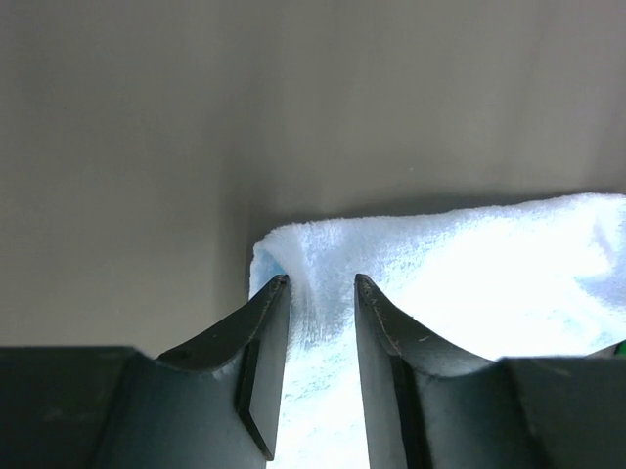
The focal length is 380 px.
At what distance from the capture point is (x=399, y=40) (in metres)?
0.18

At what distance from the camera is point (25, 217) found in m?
0.13

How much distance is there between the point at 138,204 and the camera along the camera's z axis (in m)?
0.15

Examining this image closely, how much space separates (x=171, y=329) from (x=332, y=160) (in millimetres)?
107

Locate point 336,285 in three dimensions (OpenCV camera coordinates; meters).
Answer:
(0.009, 0.024, 0.181)

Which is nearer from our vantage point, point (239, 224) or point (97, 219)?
point (97, 219)

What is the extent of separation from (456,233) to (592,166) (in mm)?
161

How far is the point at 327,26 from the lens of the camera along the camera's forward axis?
0.526 feet

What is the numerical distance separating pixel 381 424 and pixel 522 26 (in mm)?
230

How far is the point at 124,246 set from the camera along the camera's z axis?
0.496 ft

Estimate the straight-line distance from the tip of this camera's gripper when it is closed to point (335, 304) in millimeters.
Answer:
33

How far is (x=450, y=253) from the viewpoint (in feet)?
0.69

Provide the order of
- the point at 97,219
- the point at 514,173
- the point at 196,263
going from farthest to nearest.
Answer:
the point at 514,173
the point at 196,263
the point at 97,219

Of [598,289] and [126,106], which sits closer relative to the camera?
[126,106]

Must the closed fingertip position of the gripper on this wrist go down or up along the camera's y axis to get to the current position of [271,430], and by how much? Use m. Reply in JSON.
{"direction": "down", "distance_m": 0.030}

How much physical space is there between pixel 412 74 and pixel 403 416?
17.3cm

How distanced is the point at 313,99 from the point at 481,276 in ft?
0.49

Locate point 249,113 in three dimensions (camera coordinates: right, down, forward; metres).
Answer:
(-0.028, -0.050, 0.157)

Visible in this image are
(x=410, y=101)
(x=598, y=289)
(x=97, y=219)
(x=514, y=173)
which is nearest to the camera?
(x=97, y=219)

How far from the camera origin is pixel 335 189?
0.19 meters

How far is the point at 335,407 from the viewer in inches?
7.97

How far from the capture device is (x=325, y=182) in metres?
0.18

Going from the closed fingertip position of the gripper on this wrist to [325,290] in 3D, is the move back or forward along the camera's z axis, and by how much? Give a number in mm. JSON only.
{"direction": "forward", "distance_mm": 28}

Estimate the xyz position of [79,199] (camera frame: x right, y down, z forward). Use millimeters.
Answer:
(-87, -13, 139)

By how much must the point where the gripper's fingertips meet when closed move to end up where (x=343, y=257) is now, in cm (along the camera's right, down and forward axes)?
(1.1, -0.8, 3.6)

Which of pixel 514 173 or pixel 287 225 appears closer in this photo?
pixel 287 225

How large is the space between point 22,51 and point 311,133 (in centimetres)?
10.5
